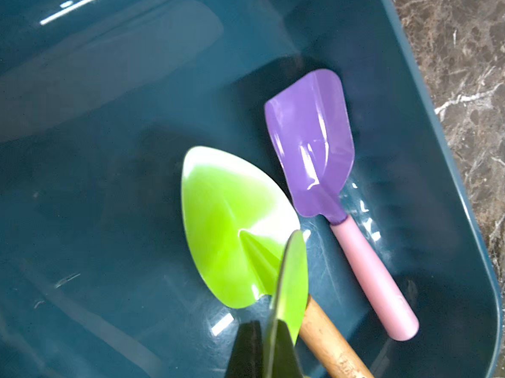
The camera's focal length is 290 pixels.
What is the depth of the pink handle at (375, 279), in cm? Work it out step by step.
Physical size ≈ 10.1 cm
Opposite edges: (342, 222), (410, 338)
Size in the image = √((410 - 342)² + (338 - 222)²) = 134 px
Distance = focal length · physical size / size in the image = 290 · 10.1 / 134 = 21.9 cm
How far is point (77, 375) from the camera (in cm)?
14.5
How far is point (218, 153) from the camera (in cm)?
15.9
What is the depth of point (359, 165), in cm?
22.2
